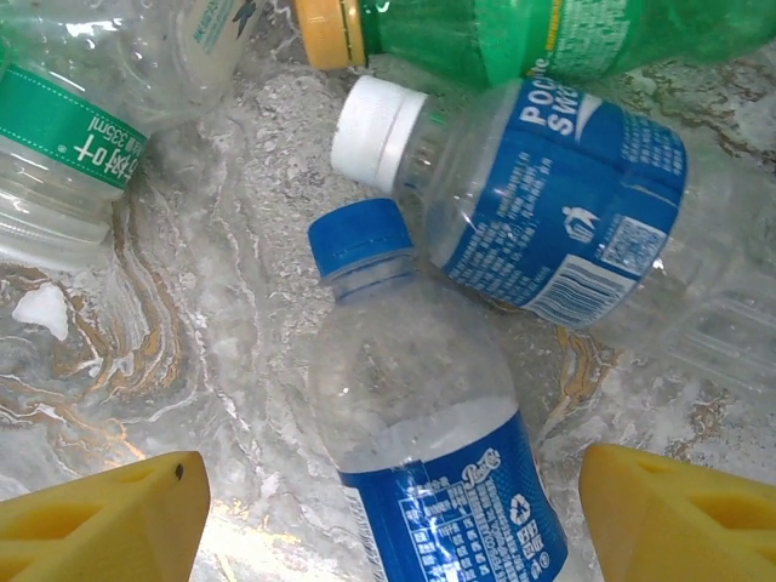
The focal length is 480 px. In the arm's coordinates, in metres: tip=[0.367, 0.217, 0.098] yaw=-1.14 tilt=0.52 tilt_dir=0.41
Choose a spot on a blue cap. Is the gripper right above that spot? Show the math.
Blue cap: at (361, 238)
Spot straight below the gripper: (393, 437)
Offset right in the image: about -0.008 m
Offset up in the image: about 0.053 m
Image right, in the arm's axes = (cos(yaw), sin(yaw)) = (cos(-1.14), sin(-1.14)) = (0.418, -0.909)
Image up, in the arm's axes = (-sin(yaw), cos(yaw)) = (0.909, 0.418)
Move = offset right * image right + offset up * image up = -0.008 * (0.418, -0.909) + 0.053 * (0.909, 0.418) = (0.045, 0.029) m
Goal = tip + move = (0.367, 0.217) + (0.045, 0.029) = (0.412, 0.246) m
Distance to move = sqrt(0.045^2 + 0.029^2) = 0.054 m
Lined up (within 0.02 m)? 0.054 >= 0.02, so no
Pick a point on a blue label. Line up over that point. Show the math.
Blue label: at (547, 207)
Spot straight below the gripper: (393, 437)
Offset right in the image: about 0.037 m
Offset up in the image: about 0.056 m
Image right, in the arm's axes = (cos(yaw), sin(yaw)) = (cos(-1.14), sin(-1.14)) = (0.418, -0.909)
Image up, in the arm's axes = (-sin(yaw), cos(yaw)) = (0.909, 0.418)
Move = offset right * image right + offset up * image up = 0.037 * (0.418, -0.909) + 0.056 * (0.909, 0.418) = (0.066, -0.010) m
Goal = tip + move = (0.367, 0.217) + (0.066, -0.010) = (0.433, 0.207) m
Distance to move = sqrt(0.066^2 + (-0.010)^2) = 0.067 m
Lined up to begin with (within 0.02 m)? 0.067 >= 0.02, so no
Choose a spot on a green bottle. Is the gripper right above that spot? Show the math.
Green bottle: at (509, 30)
Spot straight below the gripper: (393, 437)
Offset right in the image: about 0.033 m
Offset up in the image: about 0.107 m
Image right, in the arm's axes = (cos(yaw), sin(yaw)) = (cos(-1.14), sin(-1.14)) = (0.418, -0.909)
Image up, in the arm's axes = (-sin(yaw), cos(yaw)) = (0.909, 0.418)
Move = offset right * image right + offset up * image up = 0.033 * (0.418, -0.909) + 0.107 * (0.909, 0.418) = (0.111, 0.015) m
Goal = tip + move = (0.367, 0.217) + (0.111, 0.015) = (0.478, 0.232) m
Distance to move = sqrt(0.111^2 + 0.015^2) = 0.112 m
Lined up (within 0.02 m)? 0.112 >= 0.02, so no
